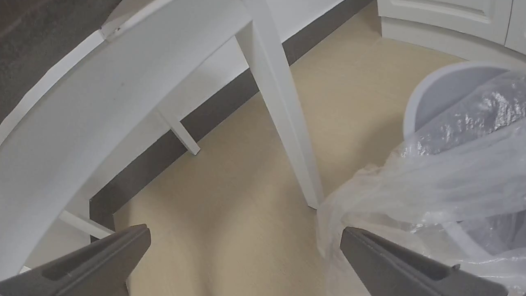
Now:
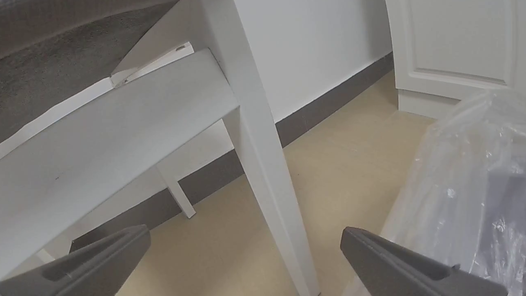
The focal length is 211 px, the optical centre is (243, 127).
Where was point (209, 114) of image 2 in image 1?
[230, 26]
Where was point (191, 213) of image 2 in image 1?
[196, 150]
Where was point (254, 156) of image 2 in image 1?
[265, 63]
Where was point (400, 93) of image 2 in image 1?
[383, 20]
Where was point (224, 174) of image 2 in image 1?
[223, 108]
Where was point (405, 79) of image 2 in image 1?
[387, 7]
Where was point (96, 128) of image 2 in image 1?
[151, 37]
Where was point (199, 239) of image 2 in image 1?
[208, 171]
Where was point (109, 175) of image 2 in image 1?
[163, 76]
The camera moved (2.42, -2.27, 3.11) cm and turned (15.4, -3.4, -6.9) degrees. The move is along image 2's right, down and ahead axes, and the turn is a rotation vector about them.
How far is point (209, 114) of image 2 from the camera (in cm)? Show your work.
In image 1: (230, 26)
Lens distortion: too large to triangulate
Estimated depth ≈ 11.5 cm
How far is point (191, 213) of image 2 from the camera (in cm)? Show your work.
In image 1: (196, 150)
Lens distortion: too large to triangulate
Estimated depth ≈ 54.0 cm
